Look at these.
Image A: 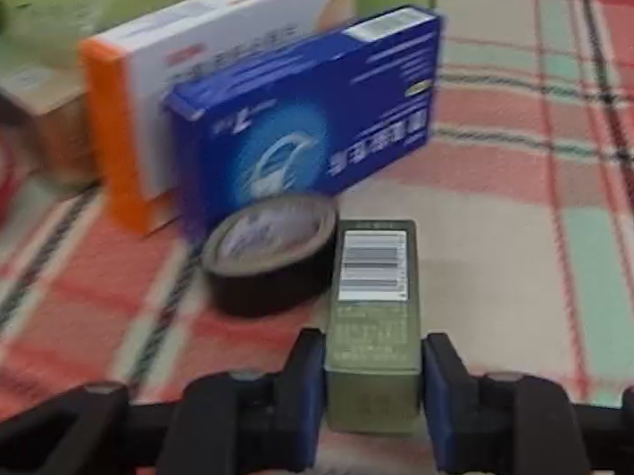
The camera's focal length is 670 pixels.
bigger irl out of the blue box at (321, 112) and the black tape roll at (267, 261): the blue box
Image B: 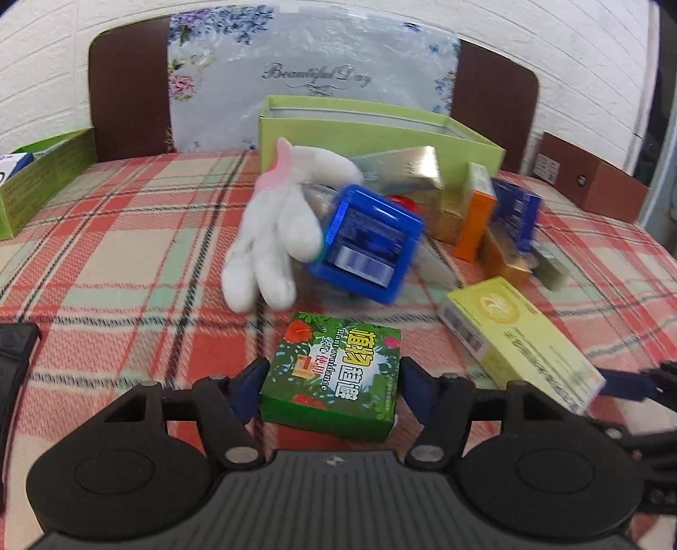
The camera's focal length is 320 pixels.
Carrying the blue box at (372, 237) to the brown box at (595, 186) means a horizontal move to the right in the frame.
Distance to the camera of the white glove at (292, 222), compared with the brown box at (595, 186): closer.
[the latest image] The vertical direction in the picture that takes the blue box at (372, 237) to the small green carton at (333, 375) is down.
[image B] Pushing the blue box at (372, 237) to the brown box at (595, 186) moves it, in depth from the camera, farther
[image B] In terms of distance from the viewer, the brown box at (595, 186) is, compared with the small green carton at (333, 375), farther.
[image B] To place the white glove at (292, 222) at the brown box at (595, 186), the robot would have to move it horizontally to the right in the image.
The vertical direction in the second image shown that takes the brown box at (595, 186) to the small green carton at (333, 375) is down.
